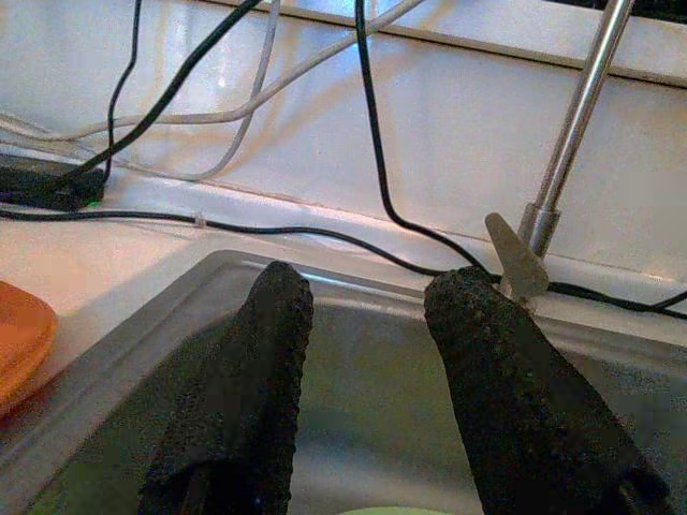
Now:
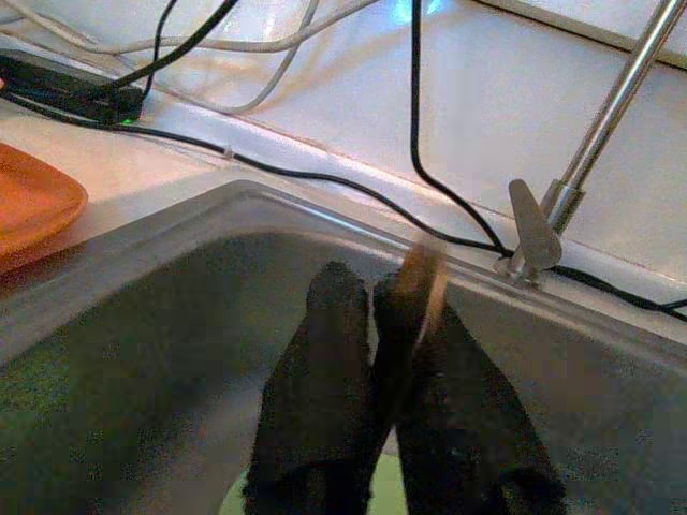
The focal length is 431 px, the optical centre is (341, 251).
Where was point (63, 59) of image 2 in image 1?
[15, 150]
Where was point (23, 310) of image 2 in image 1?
[0, 482]
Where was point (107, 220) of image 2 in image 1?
[84, 336]
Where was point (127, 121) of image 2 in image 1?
[91, 205]
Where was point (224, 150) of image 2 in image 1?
[195, 219]
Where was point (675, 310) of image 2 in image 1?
[668, 308]
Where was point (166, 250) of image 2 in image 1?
[150, 358]
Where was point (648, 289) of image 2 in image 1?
[637, 290]
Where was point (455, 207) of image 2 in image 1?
[434, 242]
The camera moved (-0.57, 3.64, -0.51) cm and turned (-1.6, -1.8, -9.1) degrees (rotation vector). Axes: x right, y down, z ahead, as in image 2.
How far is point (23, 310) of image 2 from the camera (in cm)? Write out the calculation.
Match in image 1: (0, 482)
Lens distortion: small
Corrected for the turn = (0, 482) rotated by (1.6, 1.8, 9.1) degrees = (-4, 408)
Parallax in y = 408 − 310 = 98 px
Pixels from centre = 408 − 251 = 157 px
Depth = (focal length × move down − pixels from centre × move ahead) ÷ parallax = (431 × 3.64 − 157 × (-0.51)) ÷ 98 = (1568.84 − (-80.07)) ÷ 98 = 1648.91 ÷ 98 = 16.8 cm
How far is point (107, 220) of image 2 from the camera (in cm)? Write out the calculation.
Match in image 1: (84, 336)
Lens distortion: small
Corrected for the turn = (84, 336) rotated by (1.6, 1.8, 9.1) degrees = (94, 283)
Parallax in y = 283 − 220 = 63 px
Pixels from centre = 283 − 251 = 32 px
Depth = (focal length × move down − pixels from centre × move ahead) ÷ parallax = (431 × 3.64 − 32 × (-0.51)) ÷ 63 = (1568.84 − (-16.32)) ÷ 63 = 1585.16 ÷ 63 = 25.2 cm
